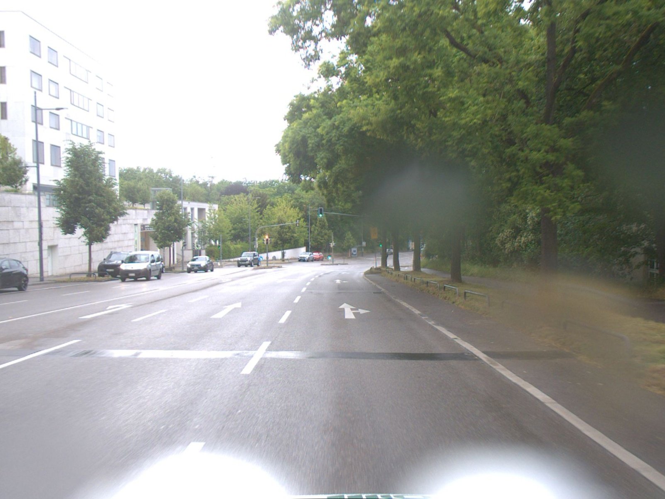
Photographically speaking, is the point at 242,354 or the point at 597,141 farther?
the point at 597,141

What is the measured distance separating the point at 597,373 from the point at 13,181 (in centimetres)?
4718

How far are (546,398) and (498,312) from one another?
8.41 meters

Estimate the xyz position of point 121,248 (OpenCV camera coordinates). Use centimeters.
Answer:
(-2160, -15, 6906)

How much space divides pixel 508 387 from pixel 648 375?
1695 millimetres

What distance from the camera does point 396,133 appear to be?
14.1m

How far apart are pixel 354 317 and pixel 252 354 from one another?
6.73 meters

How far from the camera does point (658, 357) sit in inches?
358

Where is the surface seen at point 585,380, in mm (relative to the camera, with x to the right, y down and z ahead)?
(3206, 1579, 8454)

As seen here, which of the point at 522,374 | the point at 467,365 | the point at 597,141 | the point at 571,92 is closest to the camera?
the point at 522,374

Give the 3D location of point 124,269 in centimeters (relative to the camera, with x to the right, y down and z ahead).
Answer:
(-1433, 130, 4652)

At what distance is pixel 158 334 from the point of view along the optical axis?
13.4m

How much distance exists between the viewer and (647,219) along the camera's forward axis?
888 inches

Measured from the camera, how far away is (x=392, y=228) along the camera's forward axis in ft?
168

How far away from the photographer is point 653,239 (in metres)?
21.7

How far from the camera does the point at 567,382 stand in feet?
26.9

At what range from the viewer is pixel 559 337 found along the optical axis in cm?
1122

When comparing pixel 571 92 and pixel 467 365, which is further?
pixel 571 92

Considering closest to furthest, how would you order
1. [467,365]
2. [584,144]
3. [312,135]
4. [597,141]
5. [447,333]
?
[467,365]
[447,333]
[597,141]
[584,144]
[312,135]

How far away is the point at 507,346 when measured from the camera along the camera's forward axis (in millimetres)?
11290

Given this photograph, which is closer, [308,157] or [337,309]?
[337,309]

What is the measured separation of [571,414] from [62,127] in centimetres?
6804

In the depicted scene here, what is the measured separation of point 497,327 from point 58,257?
4684cm
